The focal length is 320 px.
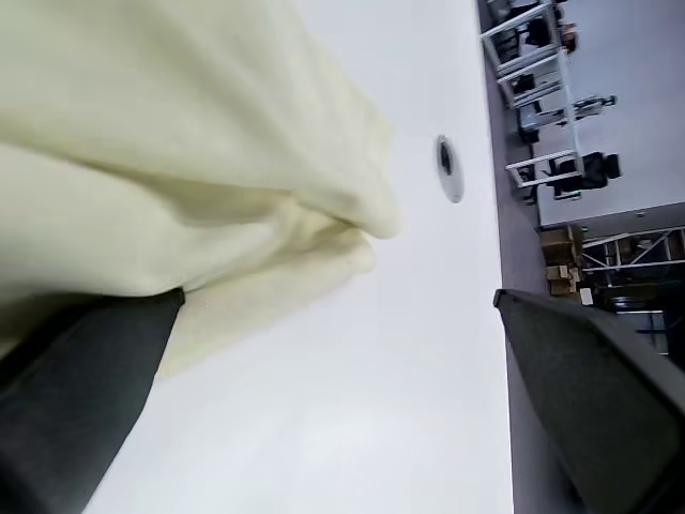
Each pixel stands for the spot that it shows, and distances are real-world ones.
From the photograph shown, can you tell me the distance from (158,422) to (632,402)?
112mm

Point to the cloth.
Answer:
(161, 130)

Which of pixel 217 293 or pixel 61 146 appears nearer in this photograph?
pixel 61 146

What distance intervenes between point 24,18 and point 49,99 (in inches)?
0.94

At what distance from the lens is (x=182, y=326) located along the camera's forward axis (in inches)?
3.83

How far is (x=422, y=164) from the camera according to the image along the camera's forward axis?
0.906 feet

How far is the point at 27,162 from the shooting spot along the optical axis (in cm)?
7.2

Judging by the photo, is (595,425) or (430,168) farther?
(430,168)

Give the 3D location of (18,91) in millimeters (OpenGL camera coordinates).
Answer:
(-74, 42, -72)

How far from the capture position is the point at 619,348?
0.186 ft

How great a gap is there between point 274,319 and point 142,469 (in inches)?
2.39

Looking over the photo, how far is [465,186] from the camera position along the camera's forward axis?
34.3 centimetres

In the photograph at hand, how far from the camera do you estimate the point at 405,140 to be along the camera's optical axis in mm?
254

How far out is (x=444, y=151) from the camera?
0.32 meters

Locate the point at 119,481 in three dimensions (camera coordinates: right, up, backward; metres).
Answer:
(-0.060, -0.055, -0.087)

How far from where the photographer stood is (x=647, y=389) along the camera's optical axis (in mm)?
51

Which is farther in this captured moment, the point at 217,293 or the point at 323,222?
the point at 323,222

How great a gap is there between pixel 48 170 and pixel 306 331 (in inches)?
3.99
